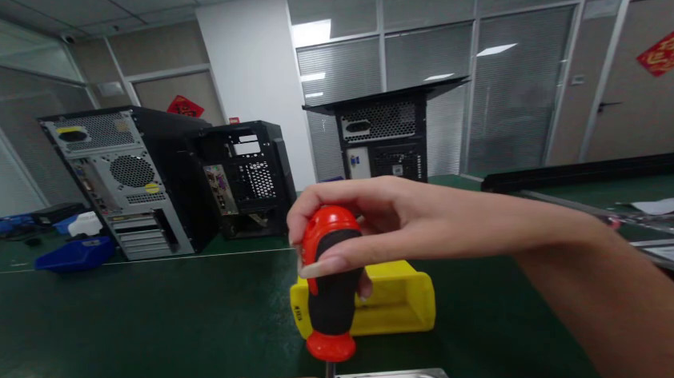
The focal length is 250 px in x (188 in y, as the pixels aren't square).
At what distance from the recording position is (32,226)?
92.9 centimetres

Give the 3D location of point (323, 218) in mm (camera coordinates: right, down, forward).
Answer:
(-7, 21, 132)

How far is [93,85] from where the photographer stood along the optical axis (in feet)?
9.945

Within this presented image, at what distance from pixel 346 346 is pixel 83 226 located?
109.0 cm

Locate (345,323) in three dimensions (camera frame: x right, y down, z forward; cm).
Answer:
(0.5, 9.6, 12.9)

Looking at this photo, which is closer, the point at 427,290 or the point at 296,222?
the point at 296,222

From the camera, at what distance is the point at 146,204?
1.581 ft

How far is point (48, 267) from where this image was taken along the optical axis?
0.454 metres

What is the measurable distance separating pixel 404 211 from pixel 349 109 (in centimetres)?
45.2

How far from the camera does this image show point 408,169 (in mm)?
544

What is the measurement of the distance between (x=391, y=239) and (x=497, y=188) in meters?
0.879

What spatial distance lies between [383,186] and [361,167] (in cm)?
43.9

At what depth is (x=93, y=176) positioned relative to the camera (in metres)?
0.453

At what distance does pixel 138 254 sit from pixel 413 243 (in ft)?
2.210

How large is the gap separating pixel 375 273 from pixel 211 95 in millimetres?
3398

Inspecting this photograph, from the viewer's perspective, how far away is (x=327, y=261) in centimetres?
10.7

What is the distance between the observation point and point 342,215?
0.134 m

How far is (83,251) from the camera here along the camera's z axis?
0.501 m

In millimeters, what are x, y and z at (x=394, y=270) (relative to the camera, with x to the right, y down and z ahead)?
(66, 126, 295)
